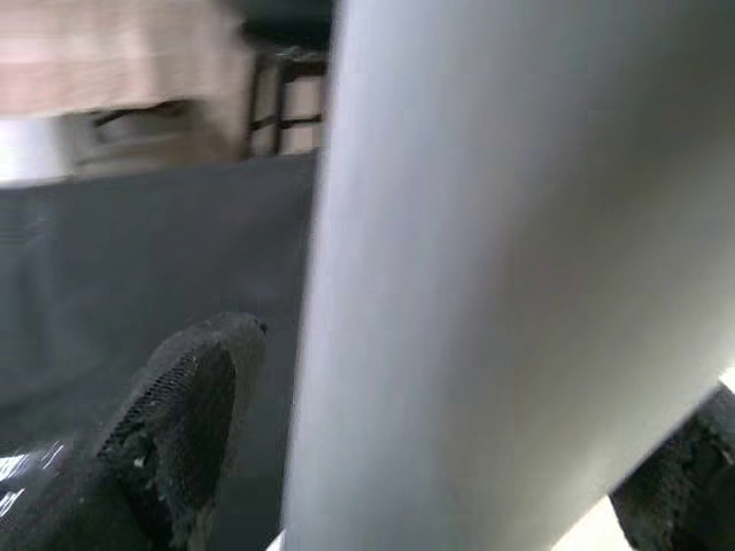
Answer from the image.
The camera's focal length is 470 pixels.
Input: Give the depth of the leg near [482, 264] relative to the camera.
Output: about 48 millimetres
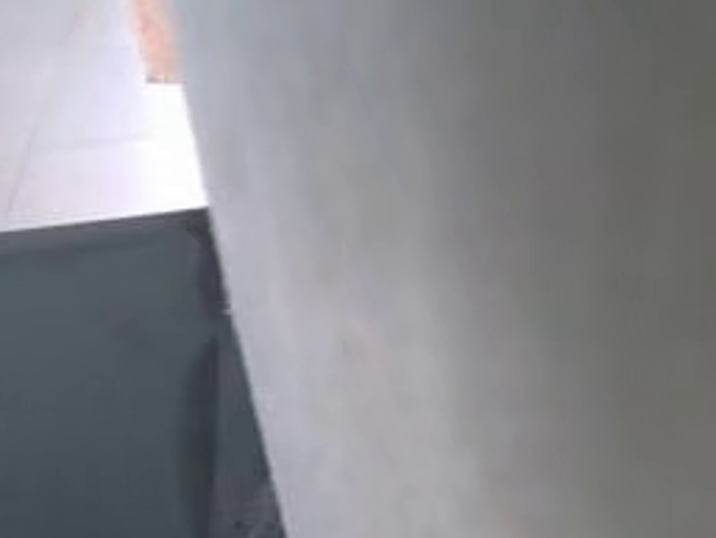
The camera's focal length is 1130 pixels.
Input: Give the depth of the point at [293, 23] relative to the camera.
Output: about 46 millimetres
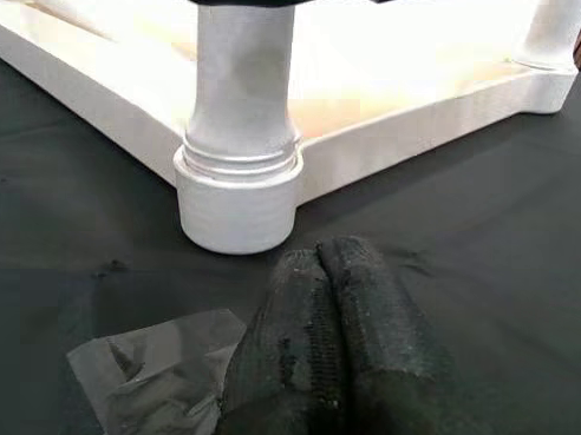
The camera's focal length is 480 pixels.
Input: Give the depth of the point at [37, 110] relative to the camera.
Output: about 333 millimetres
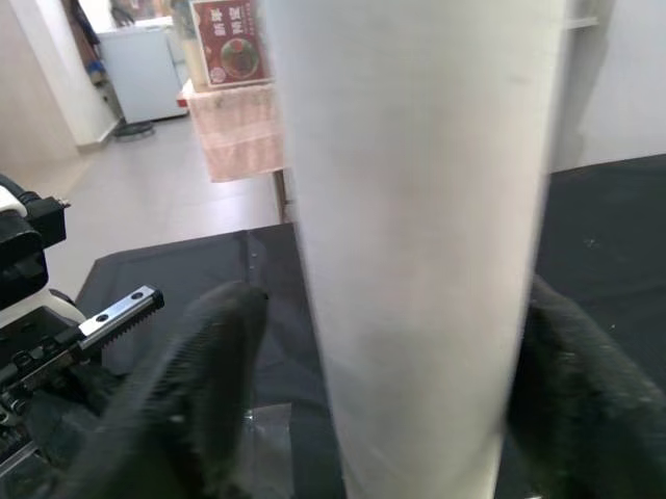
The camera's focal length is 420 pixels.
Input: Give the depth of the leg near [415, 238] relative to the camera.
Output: about 54 millimetres
